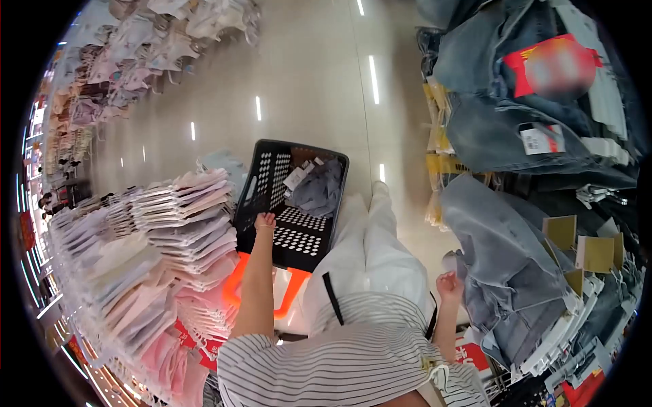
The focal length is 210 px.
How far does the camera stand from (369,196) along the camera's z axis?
49.84 inches

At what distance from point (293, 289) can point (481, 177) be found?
112.3cm

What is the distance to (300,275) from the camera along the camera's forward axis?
27.51 inches

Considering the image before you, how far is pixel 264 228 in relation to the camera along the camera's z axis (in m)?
0.57

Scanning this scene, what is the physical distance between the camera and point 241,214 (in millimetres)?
752

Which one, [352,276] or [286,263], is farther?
[286,263]

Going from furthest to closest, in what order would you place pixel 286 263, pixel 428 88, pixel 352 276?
pixel 428 88
pixel 286 263
pixel 352 276

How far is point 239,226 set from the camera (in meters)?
0.74

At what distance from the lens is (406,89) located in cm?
102.7

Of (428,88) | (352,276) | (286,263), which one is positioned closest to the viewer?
(352,276)

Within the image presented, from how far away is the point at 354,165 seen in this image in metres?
1.21

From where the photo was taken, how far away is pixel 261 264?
0.45 meters

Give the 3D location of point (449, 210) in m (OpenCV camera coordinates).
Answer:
(0.411, 0.015, 0.667)

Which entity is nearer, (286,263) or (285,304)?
(285,304)

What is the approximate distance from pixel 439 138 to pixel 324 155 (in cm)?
62.9

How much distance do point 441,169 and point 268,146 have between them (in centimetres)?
88.9

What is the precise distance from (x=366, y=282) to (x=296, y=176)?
76.5 centimetres

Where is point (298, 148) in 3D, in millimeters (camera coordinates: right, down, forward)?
(-198, -312, 1079)

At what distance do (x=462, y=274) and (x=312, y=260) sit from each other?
1.829ft

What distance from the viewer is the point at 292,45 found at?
1007mm

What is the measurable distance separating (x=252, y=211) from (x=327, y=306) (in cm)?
55.1

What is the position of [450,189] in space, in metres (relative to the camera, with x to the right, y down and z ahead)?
(0.426, -0.063, 0.687)
